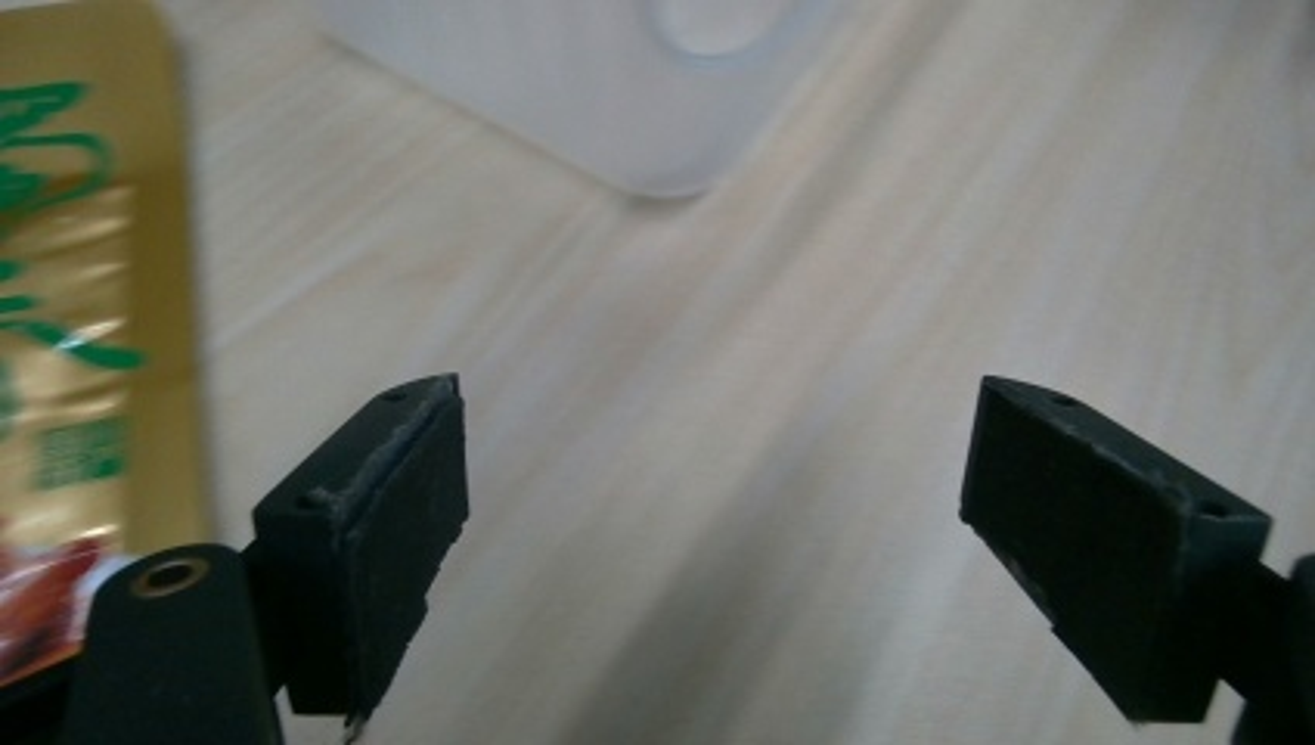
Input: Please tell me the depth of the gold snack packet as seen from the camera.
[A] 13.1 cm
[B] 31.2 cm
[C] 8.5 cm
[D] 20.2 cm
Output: A
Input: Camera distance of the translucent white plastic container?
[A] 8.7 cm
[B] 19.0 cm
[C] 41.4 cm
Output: B
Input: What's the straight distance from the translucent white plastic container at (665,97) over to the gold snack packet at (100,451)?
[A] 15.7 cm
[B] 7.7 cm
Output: A
